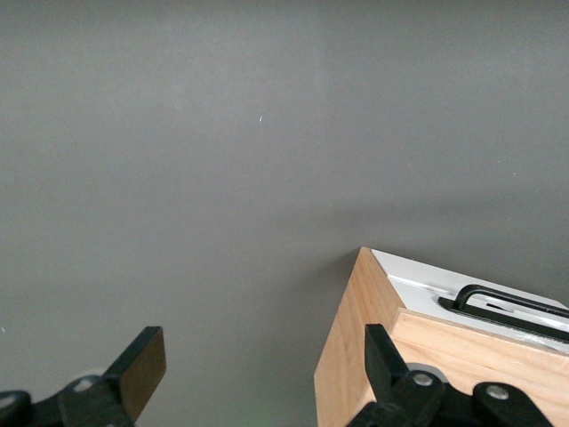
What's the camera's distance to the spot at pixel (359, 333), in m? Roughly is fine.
0.45 metres.
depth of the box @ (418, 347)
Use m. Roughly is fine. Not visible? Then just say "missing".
0.36 metres.
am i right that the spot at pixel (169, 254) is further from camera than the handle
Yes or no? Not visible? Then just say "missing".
Yes.
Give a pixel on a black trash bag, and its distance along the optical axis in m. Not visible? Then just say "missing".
missing
